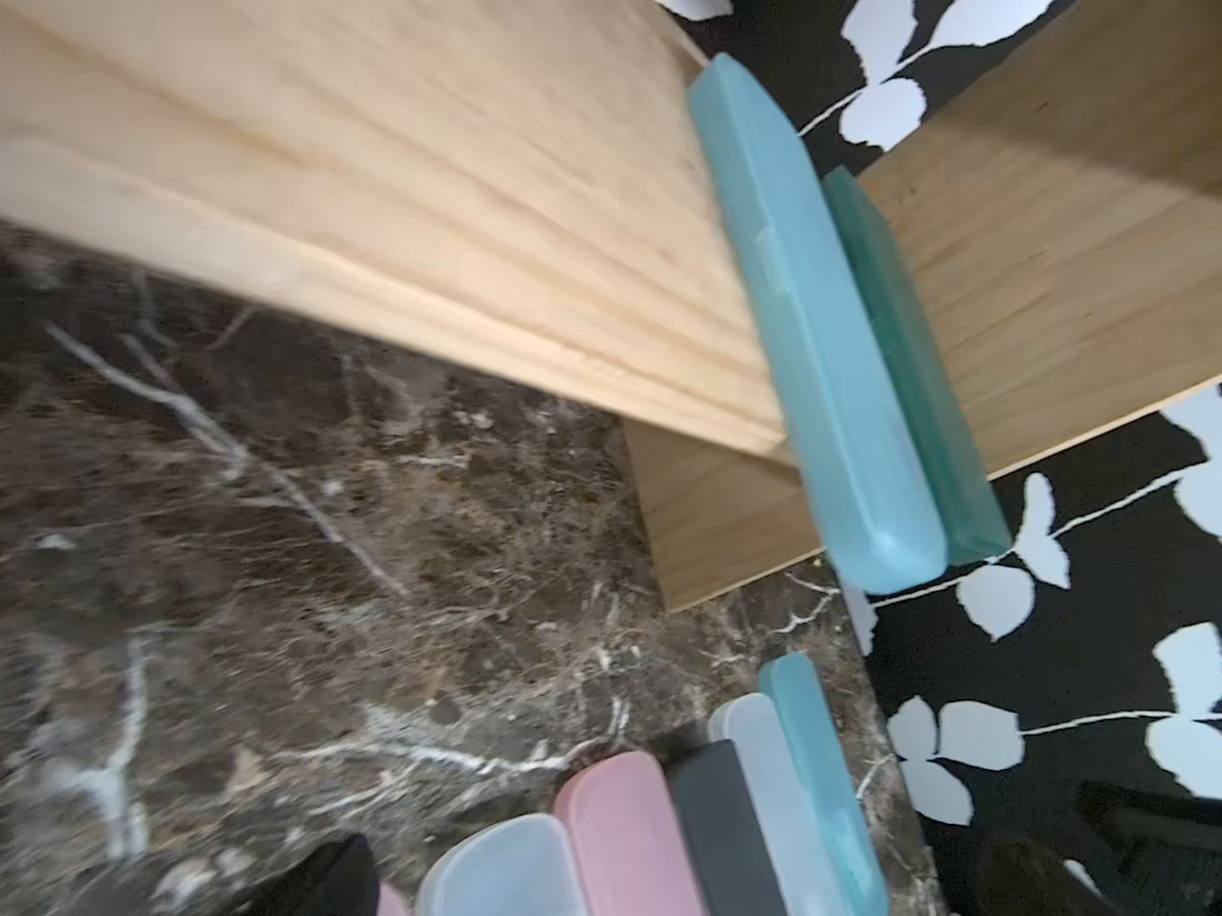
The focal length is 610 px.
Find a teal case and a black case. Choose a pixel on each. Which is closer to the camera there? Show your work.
Teal case: pixel (869, 498), depth ~ 18.5 cm
Black case: pixel (719, 824), depth ~ 39.0 cm
Comparison: 18.5 < 39.0
Closer to the camera: teal case
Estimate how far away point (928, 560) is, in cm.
20.7
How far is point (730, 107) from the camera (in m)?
0.224
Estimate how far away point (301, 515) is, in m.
0.285
